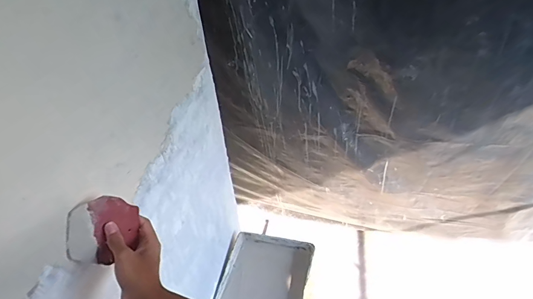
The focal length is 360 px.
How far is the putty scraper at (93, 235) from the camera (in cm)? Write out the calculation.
Edge pixels: (66, 230), (138, 230)
Real size: about 10.4 cm
Apparent size = 138 - 66 = 72 px
Depth = focal length * real size / apparent size = 360 * 10.4 / 72 = 52.0 cm
